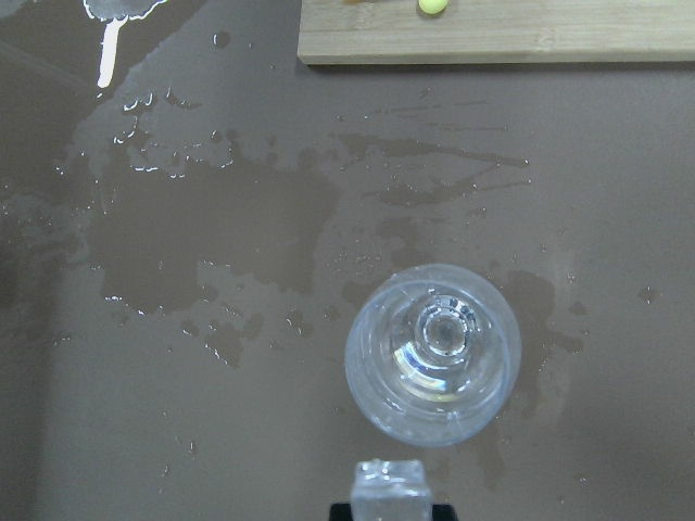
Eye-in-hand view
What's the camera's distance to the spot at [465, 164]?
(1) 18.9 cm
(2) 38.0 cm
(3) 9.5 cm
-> 2
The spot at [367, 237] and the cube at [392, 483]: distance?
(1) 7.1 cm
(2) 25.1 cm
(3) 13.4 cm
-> 2
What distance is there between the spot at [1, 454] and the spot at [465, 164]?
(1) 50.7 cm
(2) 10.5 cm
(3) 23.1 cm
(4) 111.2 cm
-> 1
